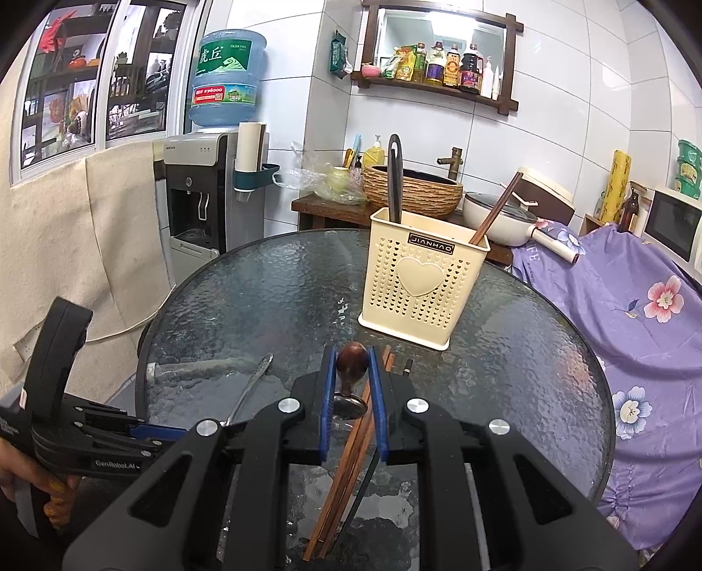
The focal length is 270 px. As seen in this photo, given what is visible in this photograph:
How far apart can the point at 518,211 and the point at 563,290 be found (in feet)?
1.018

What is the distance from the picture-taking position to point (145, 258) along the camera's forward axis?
2.845 ft

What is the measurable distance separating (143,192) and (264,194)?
518 mm

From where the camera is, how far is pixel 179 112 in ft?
2.572

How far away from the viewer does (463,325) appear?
0.412 metres

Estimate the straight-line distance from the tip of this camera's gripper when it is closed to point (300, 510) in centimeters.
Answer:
15.8

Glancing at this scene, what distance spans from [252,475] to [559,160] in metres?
1.472

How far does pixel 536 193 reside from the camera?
0.825 metres

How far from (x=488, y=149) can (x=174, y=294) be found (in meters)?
1.297

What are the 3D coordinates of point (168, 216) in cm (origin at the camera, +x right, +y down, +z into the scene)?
(-76.0, -28.0, 91.4)

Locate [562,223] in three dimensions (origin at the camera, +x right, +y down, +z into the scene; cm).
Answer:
(87.2, -24.5, 83.5)

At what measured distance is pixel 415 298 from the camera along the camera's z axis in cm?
33.6

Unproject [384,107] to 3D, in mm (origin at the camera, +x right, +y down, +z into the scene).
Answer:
(164, -843, 1089)

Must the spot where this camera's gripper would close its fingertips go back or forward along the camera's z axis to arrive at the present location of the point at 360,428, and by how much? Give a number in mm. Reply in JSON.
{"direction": "forward", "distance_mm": 107}

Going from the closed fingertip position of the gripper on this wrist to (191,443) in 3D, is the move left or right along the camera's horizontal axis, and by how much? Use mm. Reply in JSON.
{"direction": "left", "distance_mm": 45}

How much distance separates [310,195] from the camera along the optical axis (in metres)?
1.022

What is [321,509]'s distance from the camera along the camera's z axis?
16.4cm

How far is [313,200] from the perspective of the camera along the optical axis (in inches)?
38.34

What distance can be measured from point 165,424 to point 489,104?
1.422 meters

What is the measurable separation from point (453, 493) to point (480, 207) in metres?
0.889

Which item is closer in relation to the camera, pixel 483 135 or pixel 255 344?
pixel 255 344

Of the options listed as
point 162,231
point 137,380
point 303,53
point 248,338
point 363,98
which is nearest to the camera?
point 137,380

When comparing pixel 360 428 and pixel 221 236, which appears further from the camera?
pixel 221 236

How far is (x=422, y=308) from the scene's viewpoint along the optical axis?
33.8 centimetres

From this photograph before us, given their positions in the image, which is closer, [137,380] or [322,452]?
[322,452]

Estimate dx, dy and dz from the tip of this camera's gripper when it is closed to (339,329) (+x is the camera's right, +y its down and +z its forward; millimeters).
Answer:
(-16, 28, 245)

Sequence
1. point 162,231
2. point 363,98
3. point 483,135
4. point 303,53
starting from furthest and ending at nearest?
point 363,98
point 483,135
point 162,231
point 303,53
